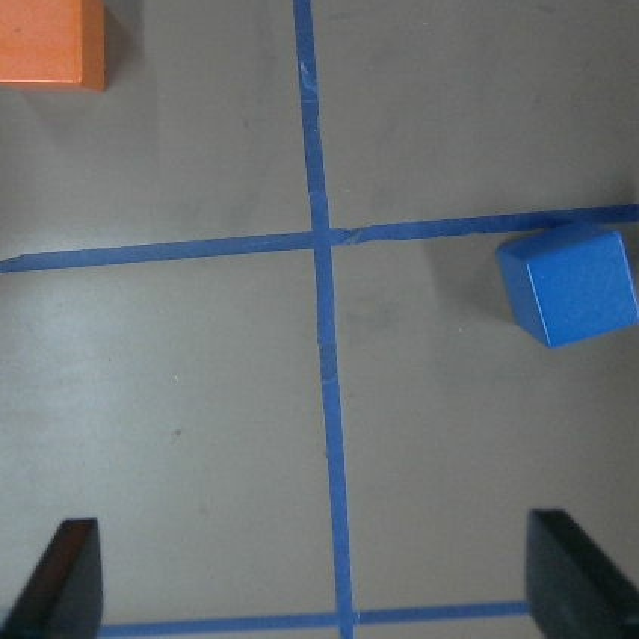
Q: Advance the TCP 10 cm along its approach direction: would it remain short of the orange block? Reply YES or NO.
A: YES
Q: What is the up/down distance the TCP must travel in the tool frame to align with the orange block? Give it in centimetres.
A: Up by 15.9 cm
Q: I need to center on the orange block. Shift left or right?
A: Left
